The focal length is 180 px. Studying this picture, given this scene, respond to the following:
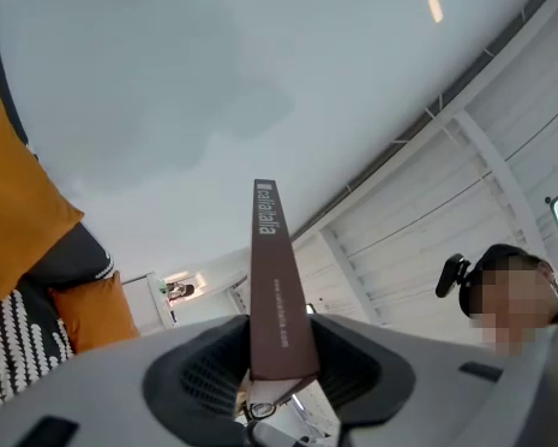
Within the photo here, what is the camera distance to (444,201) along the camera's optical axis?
3.943 feet

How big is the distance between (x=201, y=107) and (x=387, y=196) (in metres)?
1.714

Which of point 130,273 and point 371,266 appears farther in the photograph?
point 371,266

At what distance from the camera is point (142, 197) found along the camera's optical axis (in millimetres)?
535

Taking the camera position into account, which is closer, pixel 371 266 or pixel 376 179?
pixel 376 179

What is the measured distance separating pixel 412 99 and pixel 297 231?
177.8 cm

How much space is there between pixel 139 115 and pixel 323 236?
2.028 meters

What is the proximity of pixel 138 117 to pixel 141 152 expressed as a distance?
0.106m

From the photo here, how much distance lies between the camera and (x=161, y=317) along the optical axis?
1078mm

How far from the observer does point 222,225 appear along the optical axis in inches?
42.17

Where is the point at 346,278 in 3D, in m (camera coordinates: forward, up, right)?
(2.052, -0.651, 0.806)

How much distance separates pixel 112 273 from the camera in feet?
2.436

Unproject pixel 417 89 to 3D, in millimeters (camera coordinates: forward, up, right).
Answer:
(656, 663, 678)

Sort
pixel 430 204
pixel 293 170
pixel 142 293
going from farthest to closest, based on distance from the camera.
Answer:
pixel 430 204 > pixel 142 293 > pixel 293 170

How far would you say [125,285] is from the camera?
1053mm

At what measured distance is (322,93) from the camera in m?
0.513

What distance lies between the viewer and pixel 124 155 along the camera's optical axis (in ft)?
1.216

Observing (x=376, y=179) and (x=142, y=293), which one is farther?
(x=376, y=179)

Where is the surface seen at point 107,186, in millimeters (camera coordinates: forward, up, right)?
(411, 112, -503)

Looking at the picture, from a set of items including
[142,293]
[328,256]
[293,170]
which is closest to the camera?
[293,170]

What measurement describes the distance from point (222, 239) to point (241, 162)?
766 mm

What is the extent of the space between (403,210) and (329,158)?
1055 mm

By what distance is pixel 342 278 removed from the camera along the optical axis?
6.802ft
